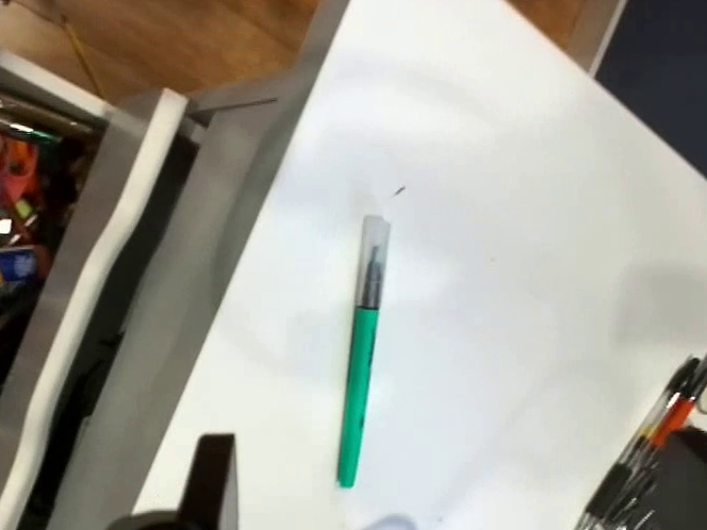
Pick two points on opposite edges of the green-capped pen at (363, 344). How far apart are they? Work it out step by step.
Real span ≈ 13.6 cm
Edges: (349, 486), (377, 216)
Span in the image = √((377 − 349)² + (486 − 216)²) = 271 px
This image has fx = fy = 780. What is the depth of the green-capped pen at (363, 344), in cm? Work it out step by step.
Distance = focal length × real span / span in the image = 780 × 13.6 / 271 = 39.1 cm
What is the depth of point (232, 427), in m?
0.37
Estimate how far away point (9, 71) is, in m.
0.54
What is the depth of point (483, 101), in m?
0.39
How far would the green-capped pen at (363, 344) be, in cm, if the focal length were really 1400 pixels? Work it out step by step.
Distance = focal length × real span / span in the image = 1400 × 13.6 / 271 = 70.3 cm
